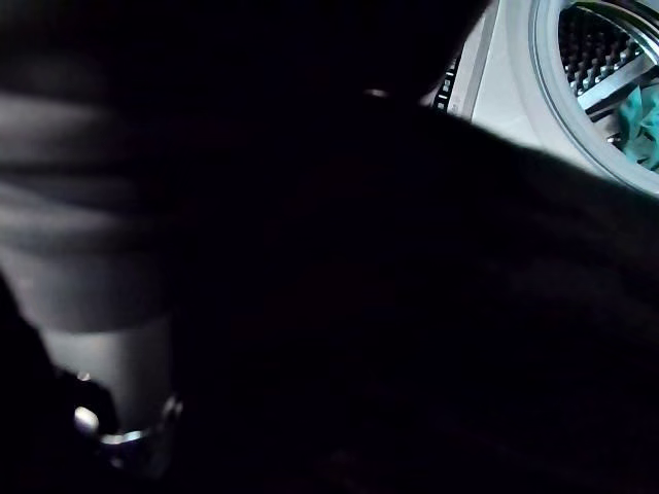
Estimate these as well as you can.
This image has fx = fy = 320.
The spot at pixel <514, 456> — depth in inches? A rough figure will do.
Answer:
3
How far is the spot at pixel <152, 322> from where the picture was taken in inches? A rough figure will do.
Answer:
3
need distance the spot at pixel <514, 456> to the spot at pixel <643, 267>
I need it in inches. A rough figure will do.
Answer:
3
